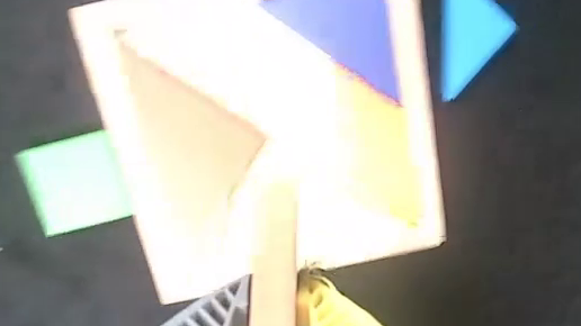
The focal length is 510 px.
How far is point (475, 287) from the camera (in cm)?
22.6
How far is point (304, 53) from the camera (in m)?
0.193
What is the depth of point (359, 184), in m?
0.209
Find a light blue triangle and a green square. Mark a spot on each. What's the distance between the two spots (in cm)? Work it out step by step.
Light blue triangle: at (470, 28), depth ≈ 18.7 cm
Green square: at (73, 180), depth ≈ 20.7 cm
Offset in the image plane ≈ 16.2 cm
Depth offset = 20.7 - 18.7 = 2.0 cm
Total distance = sqrt(offset in the image plane^2 + depth offset^2) = sqrt(16.2^2 + 2.0^2) = 16.3 cm
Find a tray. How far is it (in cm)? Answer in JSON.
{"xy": [423, 118], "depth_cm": 19.9}
